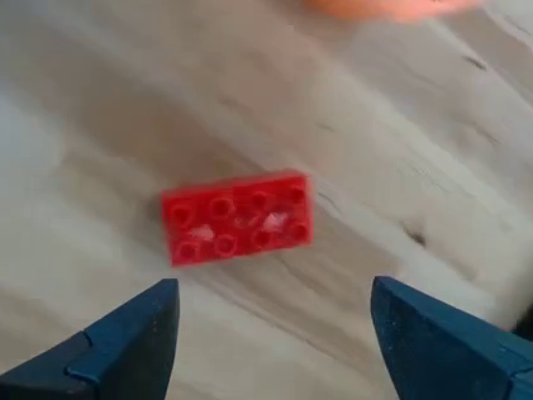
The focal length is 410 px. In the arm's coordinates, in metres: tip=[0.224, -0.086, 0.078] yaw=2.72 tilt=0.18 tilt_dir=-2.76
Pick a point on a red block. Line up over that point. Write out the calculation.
Red block: at (236, 217)
Going straight down, the gripper lands at: (243, 227)
Error right in the image ≈ -0.003 m
Error up in the image ≈ 0.005 m
Image right, in the arm's axes = (cos(yaw), sin(yaw)) = (cos(2.72), sin(2.72)) = (-0.912, 0.409)
Image up, in the arm's axes = (-sin(yaw), cos(yaw)) = (-0.409, -0.912)
Move = error right · image right + error up · image up = -0.003 · (-0.912, 0.409) + 0.005 · (-0.409, -0.912) = (0.001, -0.006) m
New position = tip + move = (0.224, -0.086) + (0.001, -0.006) = (0.225, -0.092) m
Length of the move = √(0.001² + (-0.006)²) = 0.006 m
Lined up before moving (within 0.02 m)? 0.006 < 0.02, so yes
